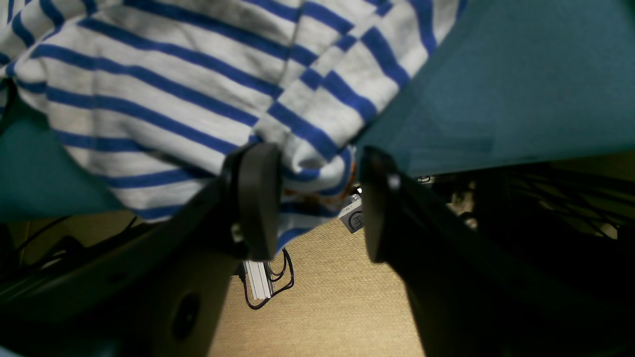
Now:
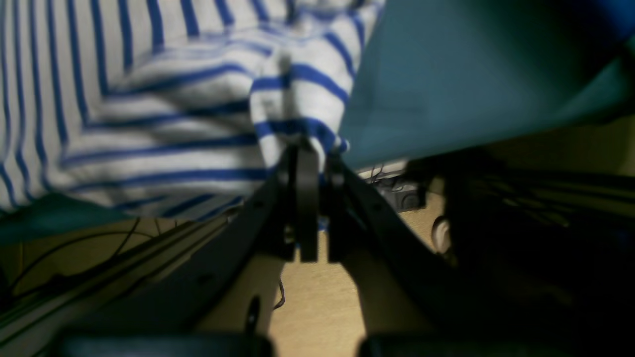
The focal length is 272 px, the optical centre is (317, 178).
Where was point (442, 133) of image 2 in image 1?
[597, 129]
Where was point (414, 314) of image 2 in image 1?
on the gripper
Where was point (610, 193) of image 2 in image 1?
out of view
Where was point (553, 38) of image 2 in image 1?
out of view
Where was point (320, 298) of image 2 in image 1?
[330, 283]
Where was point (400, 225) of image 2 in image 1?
on the gripper
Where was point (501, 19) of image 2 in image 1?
out of view
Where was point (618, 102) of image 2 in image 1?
out of view
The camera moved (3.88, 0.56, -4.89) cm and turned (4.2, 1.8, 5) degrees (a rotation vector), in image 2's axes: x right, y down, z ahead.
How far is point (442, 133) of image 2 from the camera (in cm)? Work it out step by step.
In image 1: (597, 129)
Lens distortion: small
With the camera's turn undone = (597, 129) rotated by (-4.2, -1.8, -5) degrees = (572, 128)
Disparity in x = 572 - 442 = 130 px
Pixels from centre = 572 - 317 = 255 px
Depth = (focal length * move right - pixels from centre * move ahead) / disparity = (272 * 3.88 - 255 * (-4.89)) / 130 = (1055.36 - (-1246.95)) / 130 = 2302.31 / 130 = 17.7 cm
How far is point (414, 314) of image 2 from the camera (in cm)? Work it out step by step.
In image 1: it moves with the camera, so can't triangulate
Depth: about 5.2 cm
